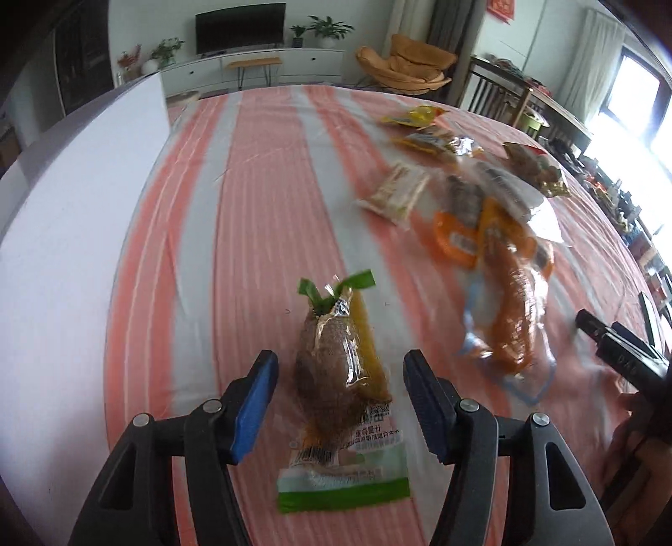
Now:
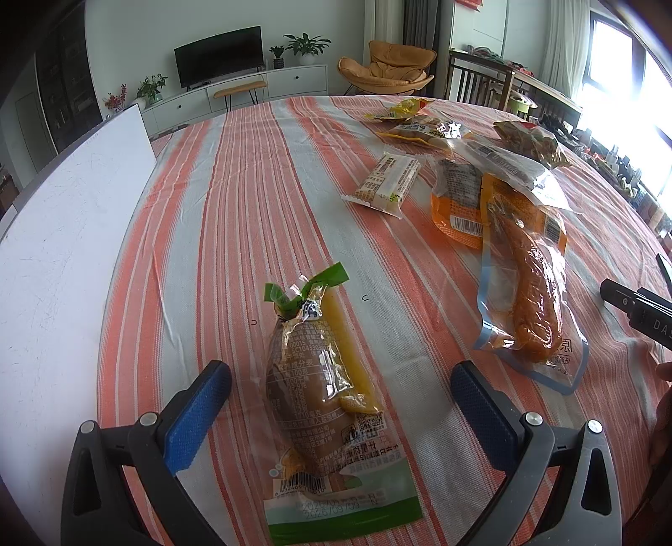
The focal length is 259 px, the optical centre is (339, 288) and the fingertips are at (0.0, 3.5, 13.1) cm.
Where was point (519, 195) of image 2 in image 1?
[516, 223]
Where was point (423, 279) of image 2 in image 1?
[421, 289]
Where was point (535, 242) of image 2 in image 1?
[523, 267]
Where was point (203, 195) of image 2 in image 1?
[219, 175]
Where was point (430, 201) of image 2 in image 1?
[435, 216]
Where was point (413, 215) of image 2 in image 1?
[417, 227]
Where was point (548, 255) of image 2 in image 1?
[533, 281]
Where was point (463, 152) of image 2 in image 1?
[471, 171]
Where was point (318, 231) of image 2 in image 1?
[331, 230]
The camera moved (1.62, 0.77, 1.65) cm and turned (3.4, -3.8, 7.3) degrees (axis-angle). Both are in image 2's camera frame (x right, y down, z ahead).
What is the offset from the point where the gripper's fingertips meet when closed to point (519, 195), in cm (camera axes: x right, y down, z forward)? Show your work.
Same point in image 1: (516, 223)
Lens distortion: too large to triangulate
Depth ≈ 17.2 cm
Right of the camera ≈ 15.5 cm
Down from the camera ≈ -8.0 cm
Offset = (right, down, depth) − fingertips = (15.5, -8.0, 17.2) − (0.0, 3.5, 13.1) = (15.5, -11.5, 4.1) cm
Would the fingertips close on that exact spot? no
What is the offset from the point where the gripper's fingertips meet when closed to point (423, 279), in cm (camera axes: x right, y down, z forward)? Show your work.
Same point in image 1: (421, 289)
Lens distortion: small
Without the rotation = (421, 289) rotated by (-3.4, 3.8, -7.3) degrees = (441, 293)
Shift in x = 441 − 423 = 18 px
Pixels from centre = 441 − 339 = 102 px
Depth = (focal length × move right − pixels from centre × move ahead) / shift = (259 × 1.62 − 102 × 1.65) / 18 = (419.58 − 168.3) / 18 = 251.28 / 18 = 14.0 cm
Right of the camera ≈ 4.8 cm
Down from the camera ≈ -0.5 cm
Offset = (right, down, depth) − fingertips = (4.8, -0.5, 14.0) − (0.0, 3.5, 13.1) = (4.8, -4.0, 0.9) cm
Would the fingertips close on that exact spot? no
